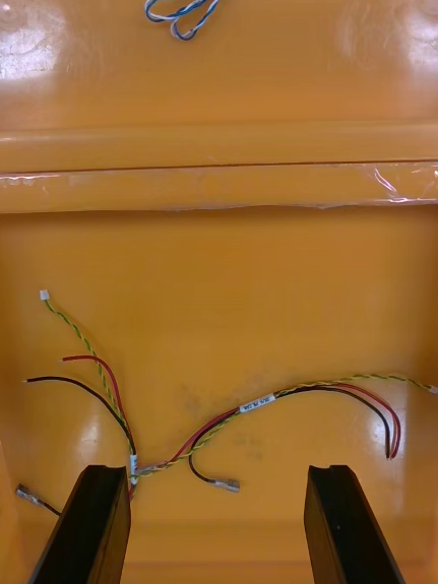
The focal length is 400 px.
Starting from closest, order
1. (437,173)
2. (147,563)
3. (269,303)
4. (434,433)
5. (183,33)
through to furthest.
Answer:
(437,173), (183,33), (269,303), (434,433), (147,563)

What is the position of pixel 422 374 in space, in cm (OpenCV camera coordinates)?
(12.7, 5.1, 25.0)

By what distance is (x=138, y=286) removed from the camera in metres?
0.232

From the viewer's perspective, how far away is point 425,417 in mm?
260

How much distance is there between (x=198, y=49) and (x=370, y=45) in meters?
0.085

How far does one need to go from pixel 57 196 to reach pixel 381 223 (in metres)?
0.167

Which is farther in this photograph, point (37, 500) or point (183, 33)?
point (37, 500)

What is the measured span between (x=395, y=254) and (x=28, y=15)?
22.6cm

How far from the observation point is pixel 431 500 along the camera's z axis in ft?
0.927

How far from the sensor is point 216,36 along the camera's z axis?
0.191 metres

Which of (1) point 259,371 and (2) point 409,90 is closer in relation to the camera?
(2) point 409,90

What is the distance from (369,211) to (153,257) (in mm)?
122

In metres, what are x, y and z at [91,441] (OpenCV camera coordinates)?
(-0.084, 0.099, 0.266)

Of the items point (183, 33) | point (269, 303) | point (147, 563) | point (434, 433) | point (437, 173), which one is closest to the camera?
point (437, 173)

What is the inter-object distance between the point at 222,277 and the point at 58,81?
0.133m

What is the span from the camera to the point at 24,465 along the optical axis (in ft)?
0.898

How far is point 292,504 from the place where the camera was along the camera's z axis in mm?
283

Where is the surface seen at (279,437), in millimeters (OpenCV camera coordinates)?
(40, 95, 265)

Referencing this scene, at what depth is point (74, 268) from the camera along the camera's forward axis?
0.229 meters

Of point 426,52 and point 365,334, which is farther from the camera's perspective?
point 365,334

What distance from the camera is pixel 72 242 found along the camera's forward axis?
224mm

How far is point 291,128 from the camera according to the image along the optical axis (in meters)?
0.147

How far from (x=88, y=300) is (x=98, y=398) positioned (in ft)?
0.218
